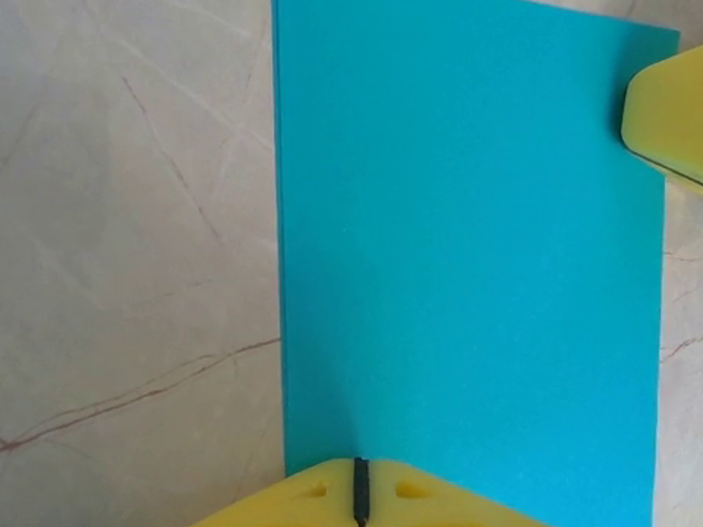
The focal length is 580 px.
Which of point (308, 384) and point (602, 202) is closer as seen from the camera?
point (308, 384)

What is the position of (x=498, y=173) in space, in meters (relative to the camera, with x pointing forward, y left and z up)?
(0.101, -0.026, 0.016)

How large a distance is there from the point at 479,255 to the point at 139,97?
0.061 m

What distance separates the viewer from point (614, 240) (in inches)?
4.81

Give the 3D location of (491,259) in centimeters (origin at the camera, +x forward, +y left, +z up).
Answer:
(10.3, -2.5, 0.1)

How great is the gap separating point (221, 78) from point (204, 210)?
0.055ft

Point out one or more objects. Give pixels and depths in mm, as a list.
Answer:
- paper [469,245]: 100 mm

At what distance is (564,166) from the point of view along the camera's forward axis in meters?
0.110

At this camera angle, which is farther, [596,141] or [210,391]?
[596,141]

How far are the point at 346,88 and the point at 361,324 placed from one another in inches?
1.40

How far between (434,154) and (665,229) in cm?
7.3

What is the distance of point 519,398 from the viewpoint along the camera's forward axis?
0.370ft

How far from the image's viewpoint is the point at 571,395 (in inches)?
4.81

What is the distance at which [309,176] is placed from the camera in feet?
0.269

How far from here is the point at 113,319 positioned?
71mm

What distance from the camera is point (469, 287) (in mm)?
101

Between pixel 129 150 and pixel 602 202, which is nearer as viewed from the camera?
pixel 129 150

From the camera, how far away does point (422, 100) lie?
0.090 metres
